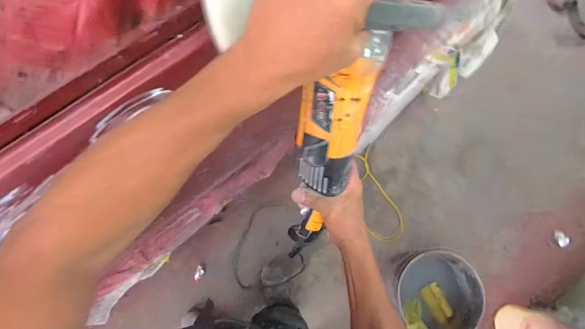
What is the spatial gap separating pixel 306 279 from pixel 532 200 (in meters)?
1.127

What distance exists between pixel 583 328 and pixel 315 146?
4.106 feet

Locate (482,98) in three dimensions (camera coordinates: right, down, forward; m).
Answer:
(0.863, -0.297, 1.468)

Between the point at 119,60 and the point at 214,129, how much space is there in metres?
0.244

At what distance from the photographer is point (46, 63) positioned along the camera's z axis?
479 mm

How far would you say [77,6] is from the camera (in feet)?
1.333

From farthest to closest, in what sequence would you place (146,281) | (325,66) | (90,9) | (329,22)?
1. (146,281)
2. (90,9)
3. (325,66)
4. (329,22)

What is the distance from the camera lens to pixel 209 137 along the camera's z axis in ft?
0.845

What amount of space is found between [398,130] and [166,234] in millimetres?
1092

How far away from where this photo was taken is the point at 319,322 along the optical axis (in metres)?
1.290

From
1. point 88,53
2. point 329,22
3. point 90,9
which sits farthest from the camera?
point 88,53

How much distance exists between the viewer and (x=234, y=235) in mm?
1403

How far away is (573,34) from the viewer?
1609 mm

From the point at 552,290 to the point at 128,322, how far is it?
168.0cm

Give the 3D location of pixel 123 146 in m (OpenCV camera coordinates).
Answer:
(-0.128, -0.013, 0.245)

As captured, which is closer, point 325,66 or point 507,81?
point 325,66

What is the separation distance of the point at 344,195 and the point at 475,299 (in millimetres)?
948

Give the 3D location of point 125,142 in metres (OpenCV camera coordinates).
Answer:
(-0.127, -0.016, 0.244)

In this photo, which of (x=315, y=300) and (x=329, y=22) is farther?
(x=315, y=300)

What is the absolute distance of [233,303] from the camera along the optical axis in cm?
132.1

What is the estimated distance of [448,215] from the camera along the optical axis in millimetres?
1456

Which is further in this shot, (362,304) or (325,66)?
(362,304)

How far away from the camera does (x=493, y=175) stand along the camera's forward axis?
4.564 ft
